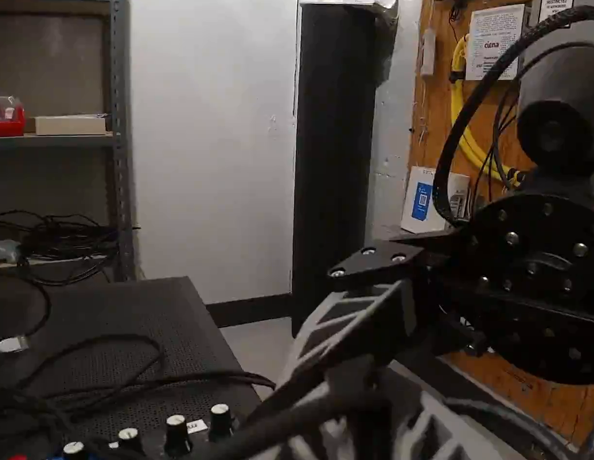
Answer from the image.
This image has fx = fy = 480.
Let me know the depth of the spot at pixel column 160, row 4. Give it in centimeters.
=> 161.3 centimeters
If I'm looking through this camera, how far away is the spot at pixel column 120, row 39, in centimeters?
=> 137.3 centimeters
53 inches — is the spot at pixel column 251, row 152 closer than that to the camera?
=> no
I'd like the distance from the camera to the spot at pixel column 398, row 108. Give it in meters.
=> 1.634 meters
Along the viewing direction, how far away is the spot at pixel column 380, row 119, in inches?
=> 67.8 inches
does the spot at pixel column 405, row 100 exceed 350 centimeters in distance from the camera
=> no
